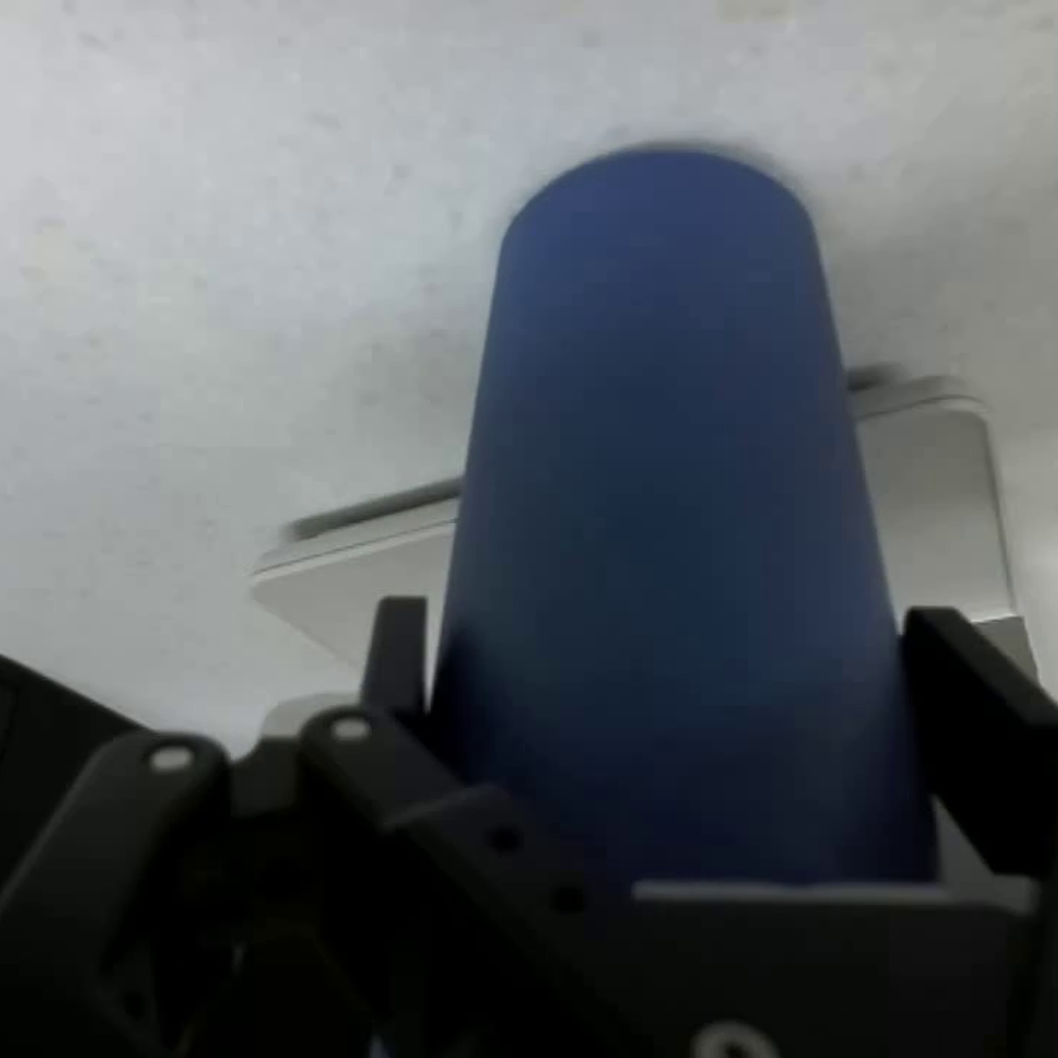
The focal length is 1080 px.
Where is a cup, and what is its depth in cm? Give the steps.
Position in the image: (654, 441)
Endpoints: (449, 579), (869, 498)
Apparent span = √((869 − 449)² + (579 − 498)²) = 428 px
Real span ≈ 6.2 cm
Distance = focal length × real span / apparent span = 1080 × 6.2 / 428 = 15.6 cm
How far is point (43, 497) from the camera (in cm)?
28.6
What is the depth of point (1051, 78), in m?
0.172
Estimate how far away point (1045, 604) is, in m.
0.318
